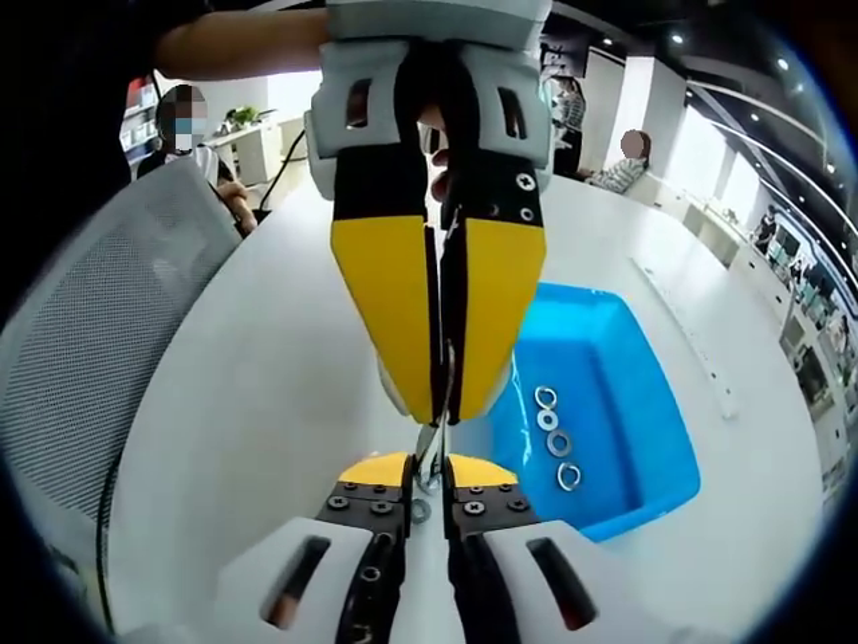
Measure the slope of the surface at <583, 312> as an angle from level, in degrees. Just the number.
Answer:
80
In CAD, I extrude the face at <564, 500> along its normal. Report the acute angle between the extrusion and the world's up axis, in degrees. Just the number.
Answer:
2
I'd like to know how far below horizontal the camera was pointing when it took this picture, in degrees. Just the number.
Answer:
46
